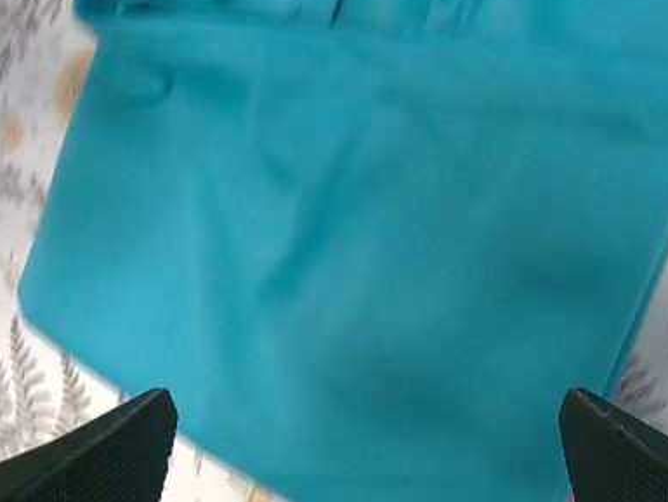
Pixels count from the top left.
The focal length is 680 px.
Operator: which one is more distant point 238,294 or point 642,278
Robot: point 238,294
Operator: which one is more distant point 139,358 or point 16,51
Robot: point 16,51
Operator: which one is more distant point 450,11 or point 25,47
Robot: point 25,47
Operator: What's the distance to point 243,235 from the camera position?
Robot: ~24.3cm
